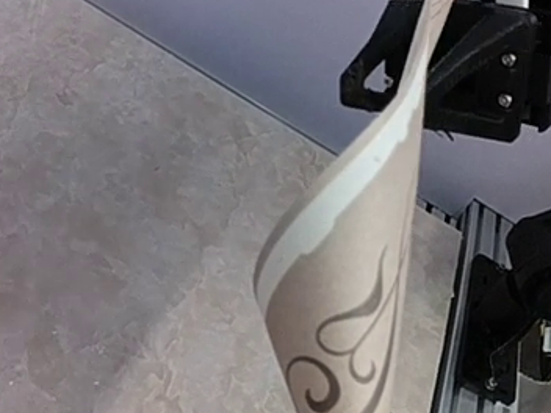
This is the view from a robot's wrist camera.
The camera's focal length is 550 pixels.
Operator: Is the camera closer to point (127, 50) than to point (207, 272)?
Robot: no
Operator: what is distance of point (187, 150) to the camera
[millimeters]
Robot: 581mm
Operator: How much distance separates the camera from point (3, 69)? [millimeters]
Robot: 543mm
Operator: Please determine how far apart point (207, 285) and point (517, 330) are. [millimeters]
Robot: 313mm
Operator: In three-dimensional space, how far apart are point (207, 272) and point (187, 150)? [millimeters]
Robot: 154mm
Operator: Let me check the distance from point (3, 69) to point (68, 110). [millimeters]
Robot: 93mm
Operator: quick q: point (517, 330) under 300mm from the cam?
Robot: no
